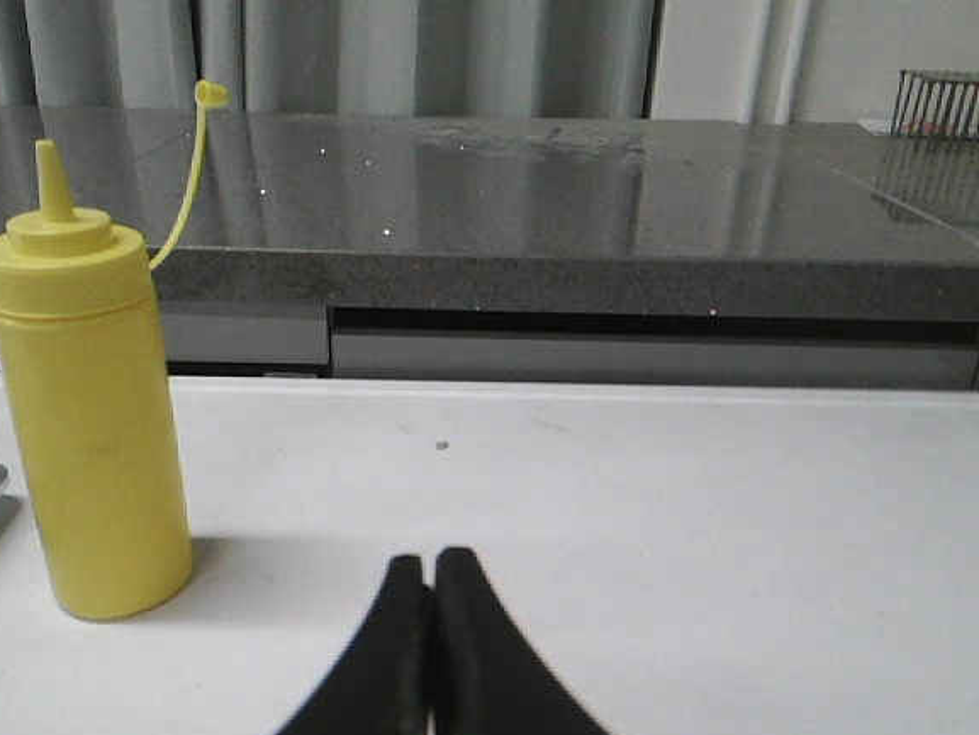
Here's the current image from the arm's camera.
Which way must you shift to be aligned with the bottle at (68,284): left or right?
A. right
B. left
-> B
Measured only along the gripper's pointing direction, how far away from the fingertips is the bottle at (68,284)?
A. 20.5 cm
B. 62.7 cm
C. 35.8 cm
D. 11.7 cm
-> A
